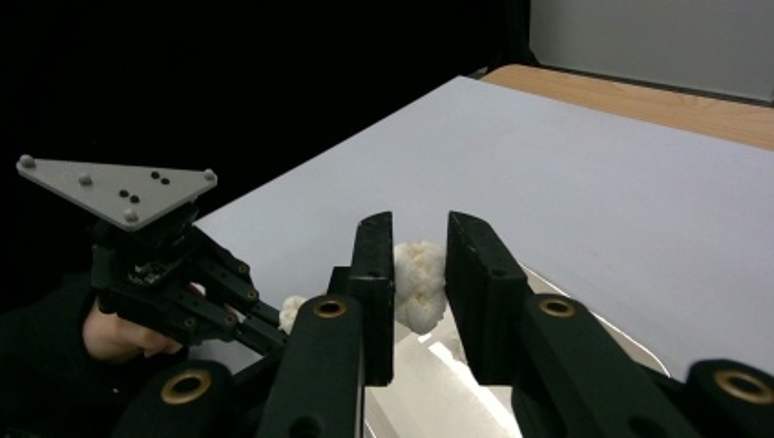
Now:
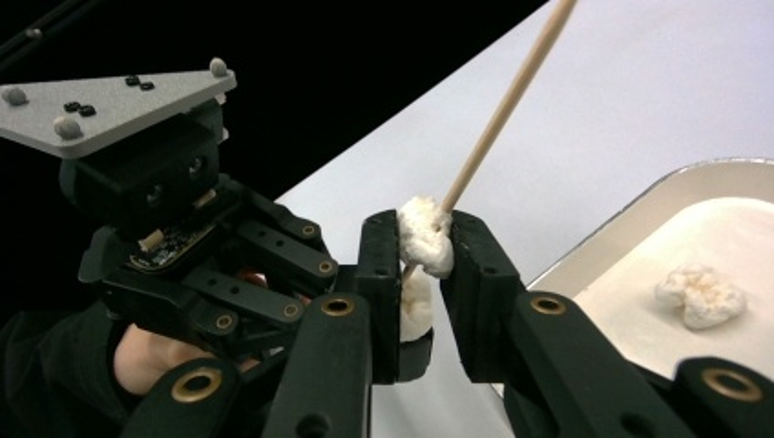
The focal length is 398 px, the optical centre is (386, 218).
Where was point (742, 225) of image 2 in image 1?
hidden
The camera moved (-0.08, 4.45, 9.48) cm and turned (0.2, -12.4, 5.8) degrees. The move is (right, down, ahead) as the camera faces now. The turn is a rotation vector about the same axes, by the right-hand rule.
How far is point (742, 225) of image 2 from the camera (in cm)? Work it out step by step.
Same point in image 1: hidden, so can't triangulate
Depth: about 16.7 cm
